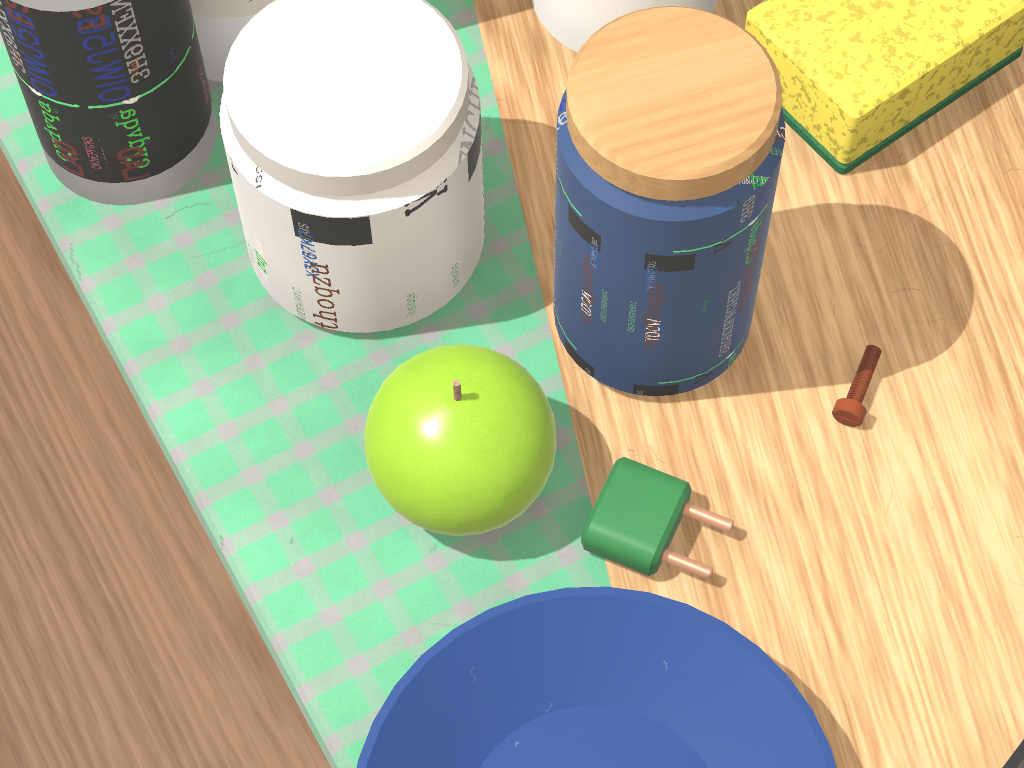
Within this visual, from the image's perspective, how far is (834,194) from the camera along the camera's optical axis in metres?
0.770

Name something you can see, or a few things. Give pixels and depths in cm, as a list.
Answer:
- jar (355, 159): 65.7 cm
- bolt (852, 404): 71.4 cm

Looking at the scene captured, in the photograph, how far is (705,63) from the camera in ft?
2.060

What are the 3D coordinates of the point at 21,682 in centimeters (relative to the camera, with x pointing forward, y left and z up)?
(132.2, 31.7, -19.3)

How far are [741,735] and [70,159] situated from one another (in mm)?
320

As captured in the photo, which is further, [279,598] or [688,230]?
[279,598]

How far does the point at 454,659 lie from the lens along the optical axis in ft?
2.164

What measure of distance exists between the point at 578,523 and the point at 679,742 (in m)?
0.086

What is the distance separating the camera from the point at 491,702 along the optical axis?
66.4 cm

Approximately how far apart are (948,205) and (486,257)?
0.174 meters

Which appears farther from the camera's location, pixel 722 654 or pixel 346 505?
pixel 346 505

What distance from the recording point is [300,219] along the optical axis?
676 mm

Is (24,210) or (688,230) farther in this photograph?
(24,210)

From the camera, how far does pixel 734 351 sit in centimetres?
72.0

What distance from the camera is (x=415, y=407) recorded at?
2.175 ft

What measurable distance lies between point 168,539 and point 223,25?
659mm

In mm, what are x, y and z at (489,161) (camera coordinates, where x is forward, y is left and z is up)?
(779, 9, 85)

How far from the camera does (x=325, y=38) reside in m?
0.680
